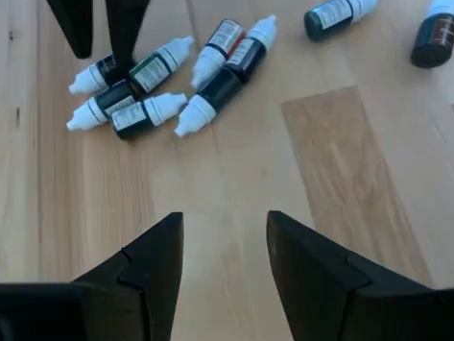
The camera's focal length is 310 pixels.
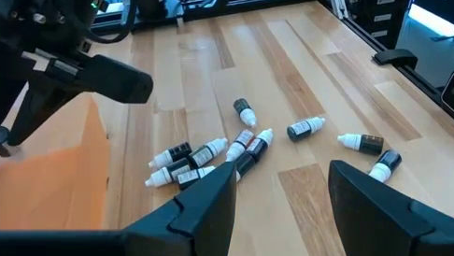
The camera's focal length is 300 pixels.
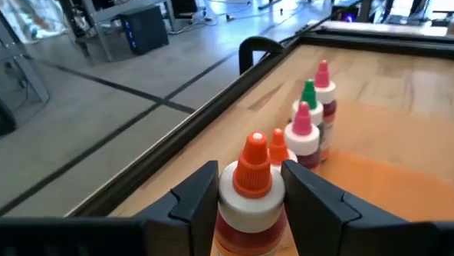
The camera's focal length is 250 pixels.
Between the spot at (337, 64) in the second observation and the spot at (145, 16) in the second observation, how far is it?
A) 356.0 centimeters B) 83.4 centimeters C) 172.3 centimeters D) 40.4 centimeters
D
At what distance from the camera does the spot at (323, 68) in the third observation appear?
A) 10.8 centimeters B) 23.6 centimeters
B
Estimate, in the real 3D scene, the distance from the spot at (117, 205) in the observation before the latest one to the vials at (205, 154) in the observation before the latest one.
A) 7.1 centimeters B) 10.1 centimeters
B
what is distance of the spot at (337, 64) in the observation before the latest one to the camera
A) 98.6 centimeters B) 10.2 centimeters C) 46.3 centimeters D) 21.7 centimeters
C
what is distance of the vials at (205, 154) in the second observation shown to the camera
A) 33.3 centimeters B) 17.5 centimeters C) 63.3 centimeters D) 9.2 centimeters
A
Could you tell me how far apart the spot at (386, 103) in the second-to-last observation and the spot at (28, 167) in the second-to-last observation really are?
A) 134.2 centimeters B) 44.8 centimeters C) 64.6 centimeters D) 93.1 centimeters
B
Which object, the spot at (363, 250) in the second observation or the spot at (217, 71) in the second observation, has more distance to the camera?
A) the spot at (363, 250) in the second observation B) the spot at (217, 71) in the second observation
B
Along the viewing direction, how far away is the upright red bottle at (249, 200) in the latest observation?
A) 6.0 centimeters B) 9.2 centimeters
B
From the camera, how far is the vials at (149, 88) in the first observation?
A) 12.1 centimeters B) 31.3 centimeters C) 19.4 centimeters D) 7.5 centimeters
C
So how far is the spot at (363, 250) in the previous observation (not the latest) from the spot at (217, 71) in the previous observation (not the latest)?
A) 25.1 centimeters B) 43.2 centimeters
B
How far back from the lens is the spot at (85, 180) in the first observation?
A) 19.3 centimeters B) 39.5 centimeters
A
